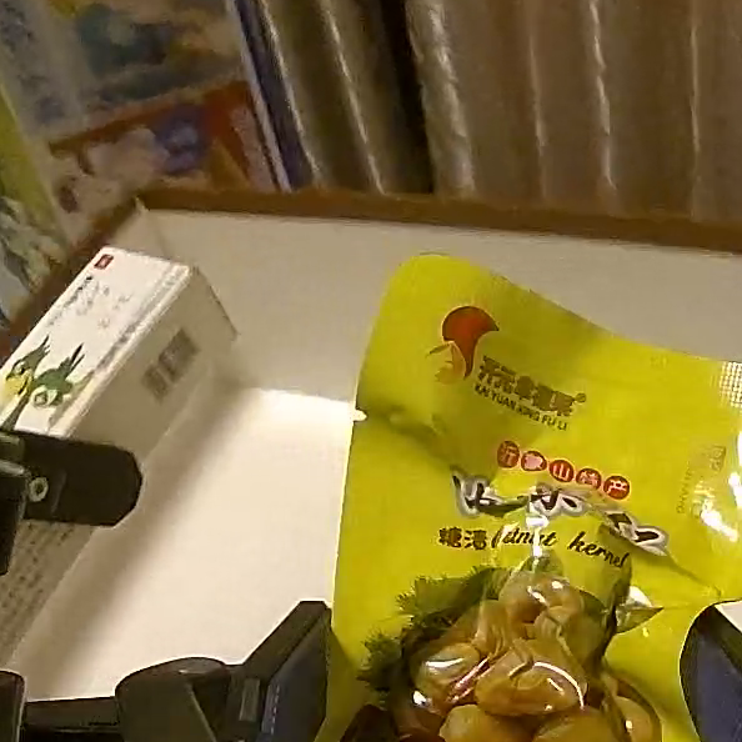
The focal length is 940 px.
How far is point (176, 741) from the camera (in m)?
0.079
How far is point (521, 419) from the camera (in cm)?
15.1
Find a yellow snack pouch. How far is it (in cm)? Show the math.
Pixel: (555, 492)
Edge pixels: (341, 539), (722, 600)
Size in the image = sqrt((722 - 341)**2 + (600 - 539)**2) = 386 px
Actual size ~ 5.9 cm
Distance from the camera = focal length * actual size / size in the image = 940 * 5.9 / 386 = 14.4 cm
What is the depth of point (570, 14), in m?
1.306
